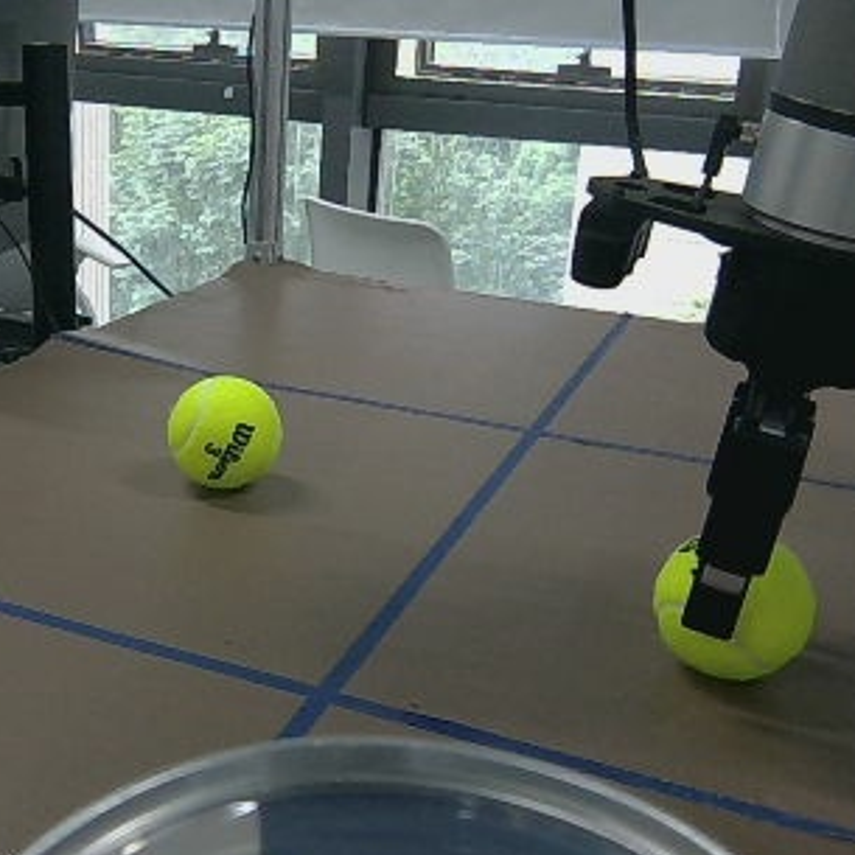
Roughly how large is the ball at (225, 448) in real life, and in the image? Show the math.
True size ≈ 6.6 cm
Edges: (225, 377), (225, 489)
Size in pixels = 489 - 377 = 112 px
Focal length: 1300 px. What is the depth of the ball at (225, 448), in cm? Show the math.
Depth = focal length × true size / size in pixels = 1300 × 6.6 / 112 = 76.6 cm
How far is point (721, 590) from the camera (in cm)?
54.4
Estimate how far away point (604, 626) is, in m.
0.642
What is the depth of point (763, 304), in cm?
51.3
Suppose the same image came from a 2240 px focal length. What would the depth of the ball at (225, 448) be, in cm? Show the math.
Depth = focal length × true size / size in pixels = 2240 × 6.6 / 112 = 132.0 cm
